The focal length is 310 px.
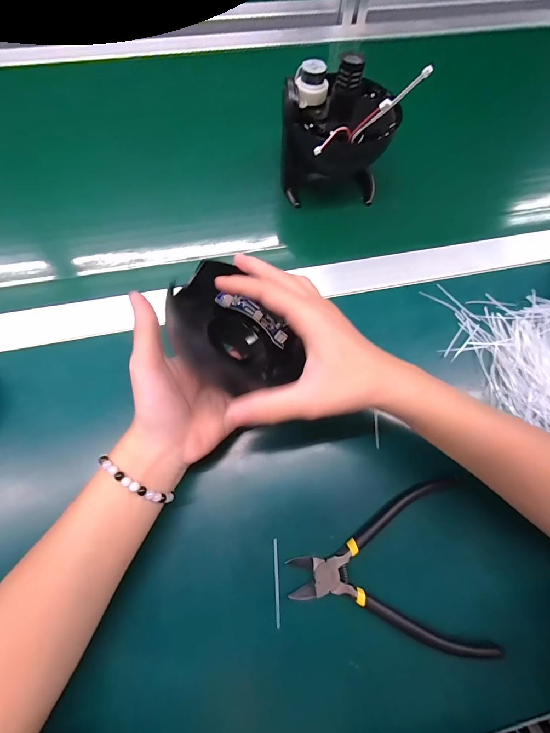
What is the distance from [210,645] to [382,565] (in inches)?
5.54

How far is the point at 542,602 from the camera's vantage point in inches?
8.56

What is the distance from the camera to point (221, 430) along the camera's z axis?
22.2cm

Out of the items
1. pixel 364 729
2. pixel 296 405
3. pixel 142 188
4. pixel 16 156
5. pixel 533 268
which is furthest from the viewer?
pixel 142 188

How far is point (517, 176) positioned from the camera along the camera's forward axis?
3.709ft

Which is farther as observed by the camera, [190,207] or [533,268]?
[190,207]

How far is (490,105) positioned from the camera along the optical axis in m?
0.917

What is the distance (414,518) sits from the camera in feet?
0.839

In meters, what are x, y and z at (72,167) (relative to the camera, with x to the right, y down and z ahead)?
(-0.634, -0.624, 0.969)

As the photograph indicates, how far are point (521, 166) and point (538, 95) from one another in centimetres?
23.4

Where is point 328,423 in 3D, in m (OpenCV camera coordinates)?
(0.048, 0.051, 0.274)

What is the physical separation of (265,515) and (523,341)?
296mm

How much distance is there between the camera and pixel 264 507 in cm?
24.9

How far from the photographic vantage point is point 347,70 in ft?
0.916

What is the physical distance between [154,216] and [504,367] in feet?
3.975

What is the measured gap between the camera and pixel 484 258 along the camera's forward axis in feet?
1.181

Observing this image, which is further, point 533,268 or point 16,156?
point 16,156

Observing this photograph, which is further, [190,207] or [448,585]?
[190,207]

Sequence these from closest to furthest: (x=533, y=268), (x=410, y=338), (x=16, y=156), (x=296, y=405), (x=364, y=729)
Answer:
(x=296, y=405) → (x=364, y=729) → (x=410, y=338) → (x=533, y=268) → (x=16, y=156)

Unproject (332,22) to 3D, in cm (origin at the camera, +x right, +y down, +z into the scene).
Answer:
(9.4, -56.6, 51.0)

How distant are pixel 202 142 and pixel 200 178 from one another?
113mm

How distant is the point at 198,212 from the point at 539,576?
4.312 feet

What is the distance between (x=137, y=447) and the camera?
20.0 cm
